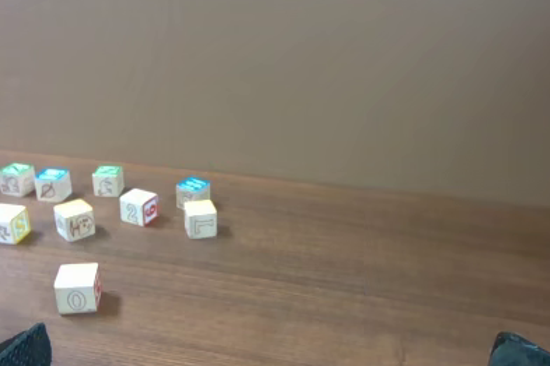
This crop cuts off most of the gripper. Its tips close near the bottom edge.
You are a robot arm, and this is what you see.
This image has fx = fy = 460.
The oval-marked cube located at (4,224) right of the gripper? Answer in JSON. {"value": false}
Given the gripper's current pointing direction, how far ahead of the fingertips is the oval-marked cube located at (4,224)? [meters] Answer in JSON. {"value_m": 0.317}
How far away is the pale cube located at (76,284) from the hand's fingertips? [meters] Answer in JSON. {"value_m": 0.308}
